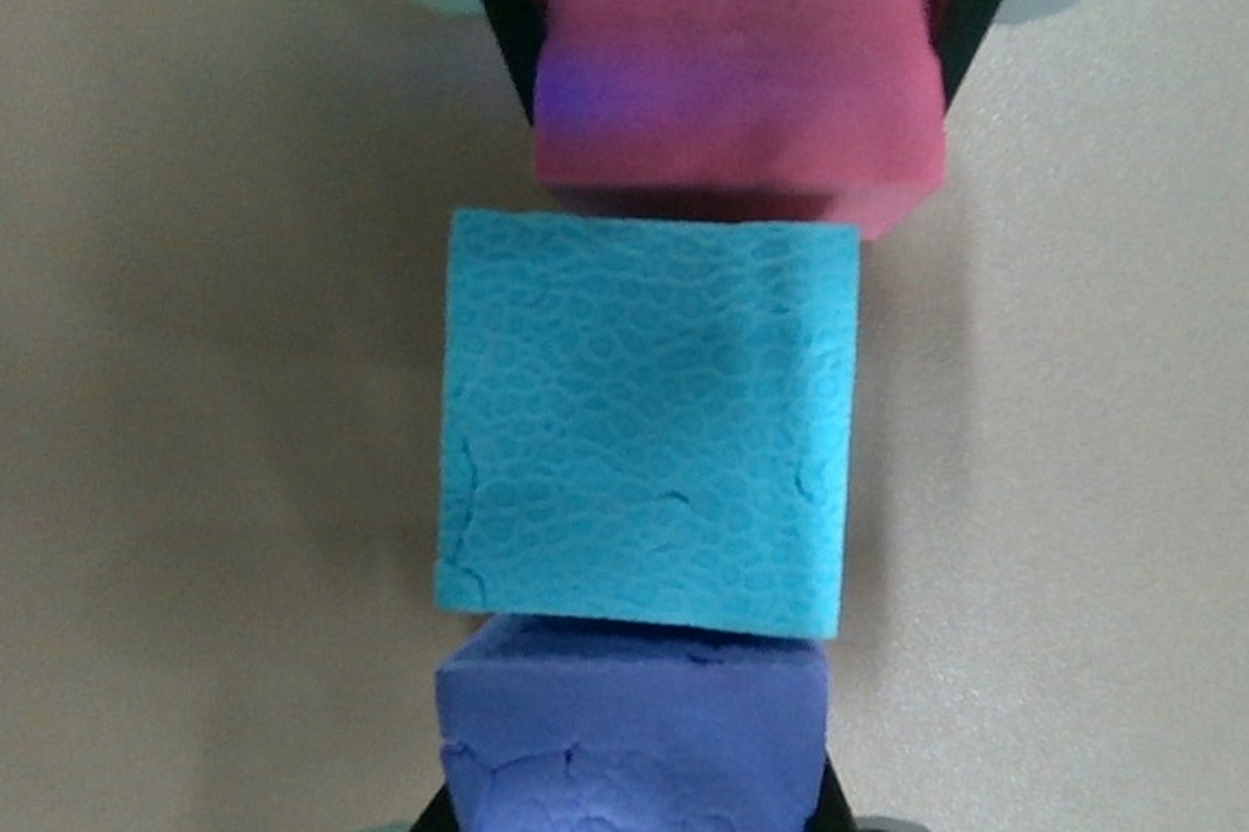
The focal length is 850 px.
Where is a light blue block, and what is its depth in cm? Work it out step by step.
Location: (651, 372)
Opposite edges: (447, 414), (848, 432)
Size in the image = √((848 − 447)² + (432 − 414)²) = 401 px
Actual size ≈ 5.7 cm
Depth = focal length × actual size / size in the image = 850 × 5.7 / 401 = 12.1 cm
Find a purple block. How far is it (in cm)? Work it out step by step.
Location: (634, 765)
Opposite edges: (453, 799), (815, 799)
Size in the image = 815 − 453 = 362 px
Actual size ≈ 5.2 cm
Depth = focal length × actual size / size in the image = 850 × 5.2 / 362 = 12.2 cm
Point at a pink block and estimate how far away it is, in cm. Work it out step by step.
Location: (730, 77)
Opposite edges: (538, 86), (940, 86)
Size in the image = 940 − 538 = 402 px
Actual size ≈ 5.7 cm
Depth = focal length × actual size / size in the image = 850 × 5.7 / 402 = 12.1 cm
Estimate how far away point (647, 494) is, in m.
0.120
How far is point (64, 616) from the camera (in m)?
0.193
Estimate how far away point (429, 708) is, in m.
0.187
